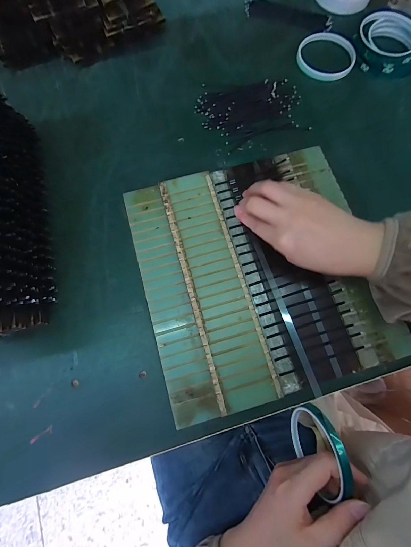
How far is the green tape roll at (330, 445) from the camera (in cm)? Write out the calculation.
Opposite edges: (296, 407), (346, 500)
Real size ≈ 10.6 cm
Size in pixels = √((346 - 296)² + (500 - 407)²) = 106 px
Focal length ≈ 260 px
Depth = focal length · real size / size in pixels = 260 · 10.6 / 106 = 26.0 cm
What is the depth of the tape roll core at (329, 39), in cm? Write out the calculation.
Opposite edges: (296, 56), (356, 56)
Real size ≈ 8.7 cm
Size in pixels = 356 - 296 = 60 px
Depth = focal length · real size / size in pixels = 260 · 8.7 / 60 = 37.7 cm
